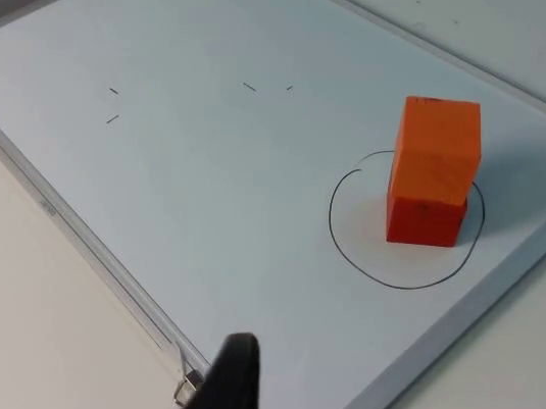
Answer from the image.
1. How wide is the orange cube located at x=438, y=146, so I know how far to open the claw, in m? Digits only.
0.053
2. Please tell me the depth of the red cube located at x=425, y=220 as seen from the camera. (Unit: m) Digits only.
0.453
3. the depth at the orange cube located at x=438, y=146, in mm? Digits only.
404
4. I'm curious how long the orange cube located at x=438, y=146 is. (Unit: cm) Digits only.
11.3
